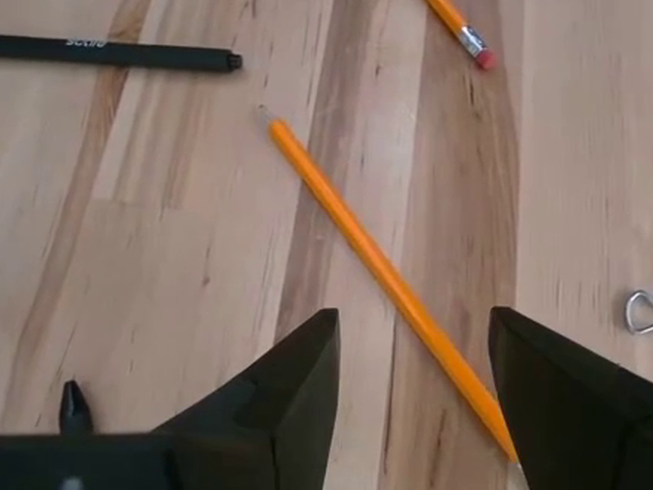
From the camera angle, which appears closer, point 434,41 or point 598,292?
point 598,292

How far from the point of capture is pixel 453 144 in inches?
7.66

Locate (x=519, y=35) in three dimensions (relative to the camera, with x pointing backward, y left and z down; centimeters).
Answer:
(-20.5, -8.5, -9.3)

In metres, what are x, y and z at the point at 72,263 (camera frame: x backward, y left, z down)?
(-0.202, 0.100, 0.007)

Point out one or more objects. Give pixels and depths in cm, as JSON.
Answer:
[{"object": "orange pencil", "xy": [381, 272], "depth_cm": 17.9}]

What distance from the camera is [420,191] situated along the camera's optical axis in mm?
191

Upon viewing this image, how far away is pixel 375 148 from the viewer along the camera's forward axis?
0.199 metres

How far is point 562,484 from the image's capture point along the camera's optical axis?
0.231 feet

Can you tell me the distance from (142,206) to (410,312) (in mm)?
116

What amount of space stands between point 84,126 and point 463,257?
0.171 meters

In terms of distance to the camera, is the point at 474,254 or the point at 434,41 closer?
the point at 474,254

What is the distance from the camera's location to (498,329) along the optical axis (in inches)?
3.74

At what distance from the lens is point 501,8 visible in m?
0.211

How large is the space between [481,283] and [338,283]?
0.177 feet

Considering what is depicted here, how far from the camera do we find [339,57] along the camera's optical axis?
0.702ft

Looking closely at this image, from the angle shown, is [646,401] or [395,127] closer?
[646,401]

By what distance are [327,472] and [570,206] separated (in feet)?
0.435

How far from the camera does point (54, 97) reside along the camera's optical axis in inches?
8.93
